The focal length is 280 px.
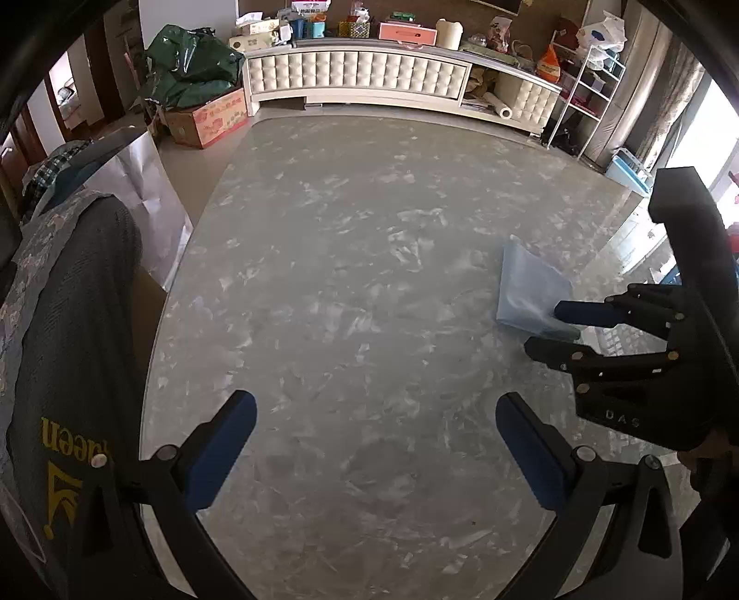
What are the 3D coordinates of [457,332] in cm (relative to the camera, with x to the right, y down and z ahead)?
(6.2, 1.7, 19.8)

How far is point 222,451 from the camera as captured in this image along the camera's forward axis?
0.073 meters

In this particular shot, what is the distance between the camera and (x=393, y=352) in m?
0.187

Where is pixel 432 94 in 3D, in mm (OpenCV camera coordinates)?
(320, -1126, 1152)

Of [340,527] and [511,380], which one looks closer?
[340,527]

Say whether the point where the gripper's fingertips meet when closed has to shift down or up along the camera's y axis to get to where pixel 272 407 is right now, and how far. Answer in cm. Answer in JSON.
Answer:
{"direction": "down", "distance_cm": 2.8}

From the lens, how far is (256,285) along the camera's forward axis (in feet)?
0.663

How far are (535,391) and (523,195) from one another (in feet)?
0.797

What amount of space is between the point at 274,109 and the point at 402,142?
1.335 meters

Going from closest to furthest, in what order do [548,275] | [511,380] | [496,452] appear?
[496,452] < [511,380] < [548,275]

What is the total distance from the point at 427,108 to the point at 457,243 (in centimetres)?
142.8

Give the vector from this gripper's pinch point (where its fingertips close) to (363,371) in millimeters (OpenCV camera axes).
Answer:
(-5, 6, 48)

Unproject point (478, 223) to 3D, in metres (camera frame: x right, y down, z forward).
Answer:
(0.105, -0.084, 0.257)

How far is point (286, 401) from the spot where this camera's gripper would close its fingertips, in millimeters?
67

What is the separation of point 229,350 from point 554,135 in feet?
6.849

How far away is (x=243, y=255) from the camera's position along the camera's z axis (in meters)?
0.214

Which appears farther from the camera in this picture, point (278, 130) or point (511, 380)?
point (278, 130)

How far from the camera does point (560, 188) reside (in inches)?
12.75

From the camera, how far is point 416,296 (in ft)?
0.688

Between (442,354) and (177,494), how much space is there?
0.173 m

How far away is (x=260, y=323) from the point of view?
0.188 m

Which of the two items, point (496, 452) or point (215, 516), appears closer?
point (215, 516)

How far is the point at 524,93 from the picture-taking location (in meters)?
1.081

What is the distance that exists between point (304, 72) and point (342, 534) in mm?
1572

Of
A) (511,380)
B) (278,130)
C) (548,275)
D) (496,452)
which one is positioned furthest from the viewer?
(278,130)

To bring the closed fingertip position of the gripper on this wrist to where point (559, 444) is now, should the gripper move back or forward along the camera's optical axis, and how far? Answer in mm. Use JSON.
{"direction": "back", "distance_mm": 66}

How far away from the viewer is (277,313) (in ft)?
0.633
